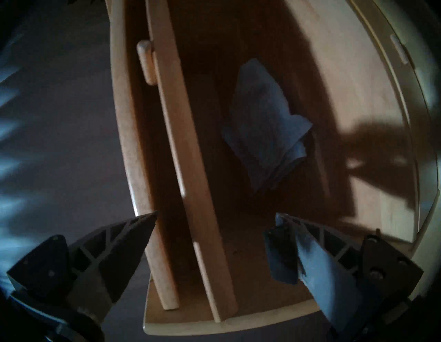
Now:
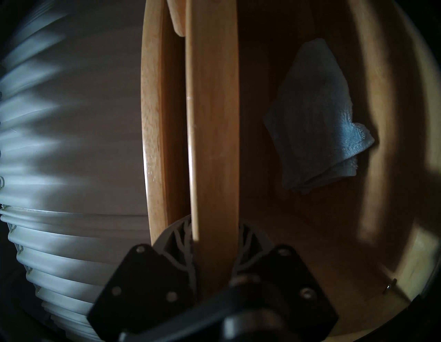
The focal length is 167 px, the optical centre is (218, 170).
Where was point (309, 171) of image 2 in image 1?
[269, 165]
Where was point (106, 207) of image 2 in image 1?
hidden
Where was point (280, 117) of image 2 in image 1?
[235, 130]
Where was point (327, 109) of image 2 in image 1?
[269, 111]
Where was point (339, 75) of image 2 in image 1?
[273, 82]
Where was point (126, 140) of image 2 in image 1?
[91, 187]
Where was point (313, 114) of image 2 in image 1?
[260, 118]
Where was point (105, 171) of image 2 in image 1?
[75, 224]
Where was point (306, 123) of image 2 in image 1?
[256, 127]
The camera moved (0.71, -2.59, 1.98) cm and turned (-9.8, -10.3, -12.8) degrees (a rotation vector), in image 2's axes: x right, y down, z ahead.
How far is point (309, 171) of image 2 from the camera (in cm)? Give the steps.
Same point in image 1: (269, 165)
Lens distortion: small
Without the rotation = (269, 165) rotated by (9.8, 10.3, 12.8) degrees = (308, 151)
Disparity in y = 151 - 171 = -20 px
Pixels from centre = 151 - 170 = -19 px
Depth = (focal length * move down - pixels from centre * move ahead) / disparity = (167 * (-2.59) - (-19) * 1.98) / (-20) = (-432.53 - (-37.62)) / (-20) = -394.91 / (-20) = 19.7 cm
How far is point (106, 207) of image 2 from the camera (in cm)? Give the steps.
Same point in image 1: hidden, so can't triangulate
Depth: about 92.3 cm
